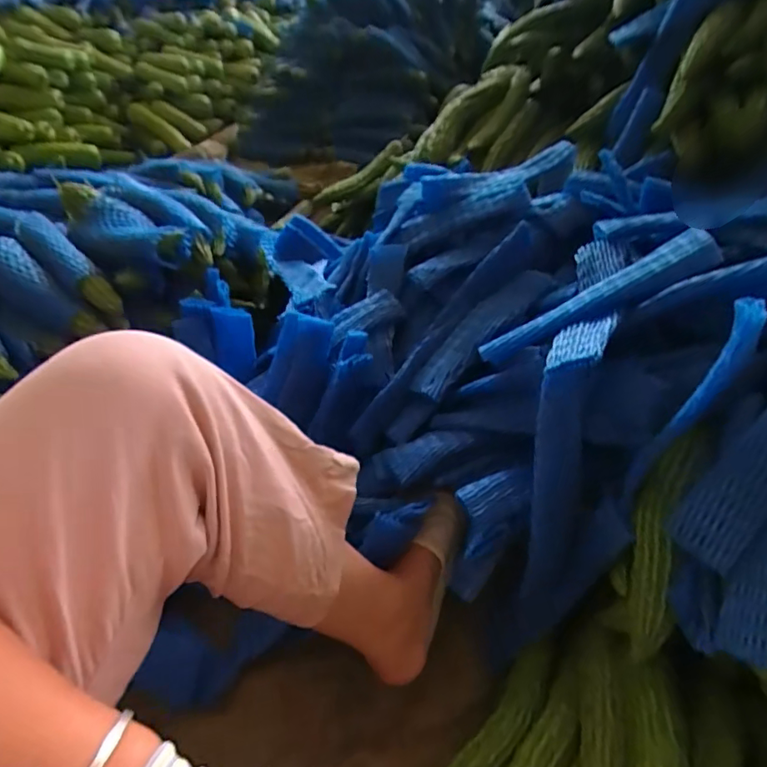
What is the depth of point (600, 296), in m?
0.529
